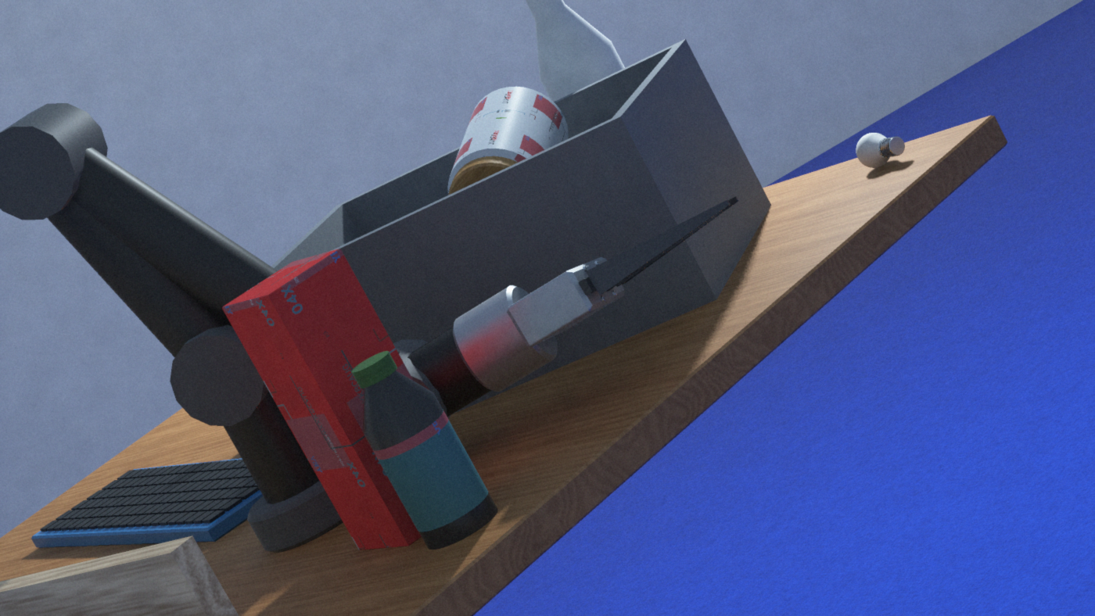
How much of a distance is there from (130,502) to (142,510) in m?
0.07

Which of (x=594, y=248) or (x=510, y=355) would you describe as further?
(x=594, y=248)

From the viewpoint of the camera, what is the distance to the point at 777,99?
6.00 meters

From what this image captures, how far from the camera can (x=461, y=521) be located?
186.7cm

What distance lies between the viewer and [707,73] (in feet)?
19.53

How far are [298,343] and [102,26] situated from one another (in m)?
3.84

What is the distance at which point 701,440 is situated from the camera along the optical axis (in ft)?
14.26

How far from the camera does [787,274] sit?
6.949 feet

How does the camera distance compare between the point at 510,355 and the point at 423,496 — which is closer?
the point at 423,496

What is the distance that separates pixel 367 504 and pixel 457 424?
281 mm

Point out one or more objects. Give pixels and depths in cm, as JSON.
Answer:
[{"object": "box", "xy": [319, 387], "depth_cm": 189.8}, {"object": "bulb", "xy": [878, 149], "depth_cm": 229.5}]

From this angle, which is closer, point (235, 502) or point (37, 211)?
point (37, 211)

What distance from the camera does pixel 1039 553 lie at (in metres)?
3.17

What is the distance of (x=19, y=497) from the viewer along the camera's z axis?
563.5 cm

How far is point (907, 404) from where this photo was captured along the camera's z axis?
3.97 m

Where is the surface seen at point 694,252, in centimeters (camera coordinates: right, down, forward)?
(12.0, -4.5, 215.8)

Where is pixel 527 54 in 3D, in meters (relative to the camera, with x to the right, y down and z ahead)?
(-0.044, -0.560, 5.845)

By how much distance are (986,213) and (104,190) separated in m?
2.96
